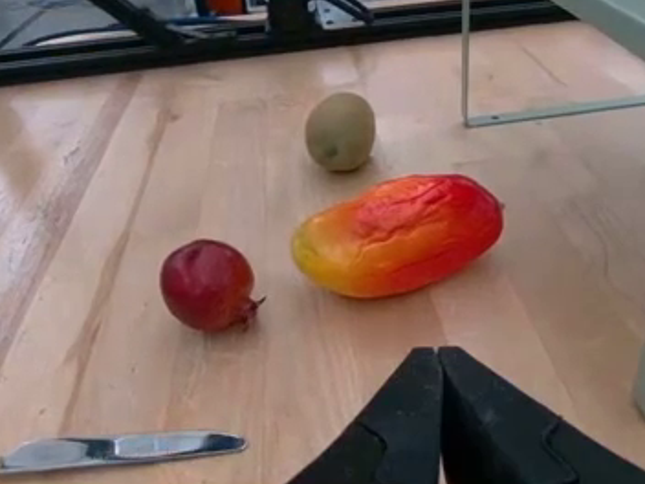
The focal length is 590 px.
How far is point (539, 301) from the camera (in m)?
0.328
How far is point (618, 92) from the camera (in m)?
0.543
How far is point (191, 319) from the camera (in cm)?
30.7
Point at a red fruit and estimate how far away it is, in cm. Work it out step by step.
Pixel: (209, 281)
Opposite edges: (197, 240), (219, 329)
Size in the image = √((219 - 197)² + (329 - 240)²) = 92 px
Actual size ≈ 4.9 cm
Distance = focal length · actual size / size in the image = 590 · 4.9 / 92 = 31.4 cm
